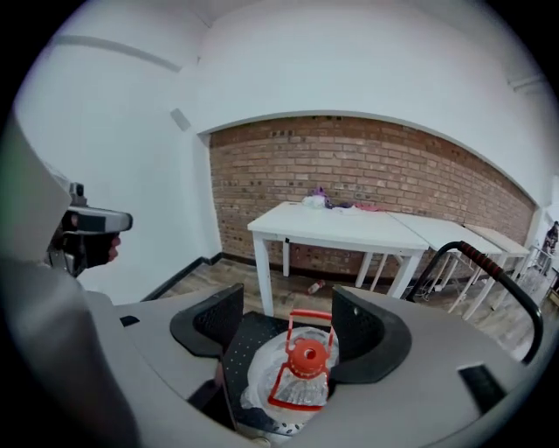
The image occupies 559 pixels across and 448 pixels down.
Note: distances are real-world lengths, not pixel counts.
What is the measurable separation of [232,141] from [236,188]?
0.45 meters

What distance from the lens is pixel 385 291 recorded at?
1014 millimetres

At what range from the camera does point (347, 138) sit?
32.55 inches

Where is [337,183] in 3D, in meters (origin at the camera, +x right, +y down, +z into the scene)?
(0.394, -0.310, 0.954)

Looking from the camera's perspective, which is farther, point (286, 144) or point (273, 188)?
point (273, 188)

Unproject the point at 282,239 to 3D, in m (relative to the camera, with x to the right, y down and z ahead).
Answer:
(-0.017, 0.071, 0.588)

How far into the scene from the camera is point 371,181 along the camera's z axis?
877 mm

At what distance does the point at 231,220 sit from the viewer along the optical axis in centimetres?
134.8

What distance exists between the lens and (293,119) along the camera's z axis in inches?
34.50

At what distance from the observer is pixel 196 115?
90.2cm

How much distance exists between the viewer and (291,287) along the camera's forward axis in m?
1.17

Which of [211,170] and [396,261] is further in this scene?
[211,170]

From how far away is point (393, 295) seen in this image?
520 millimetres

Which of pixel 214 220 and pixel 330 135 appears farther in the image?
pixel 214 220

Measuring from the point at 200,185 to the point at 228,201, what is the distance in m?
0.33

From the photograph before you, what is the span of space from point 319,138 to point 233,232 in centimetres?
122.4

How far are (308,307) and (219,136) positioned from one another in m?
1.75

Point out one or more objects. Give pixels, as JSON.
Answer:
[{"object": "jug", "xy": [293, 381]}]
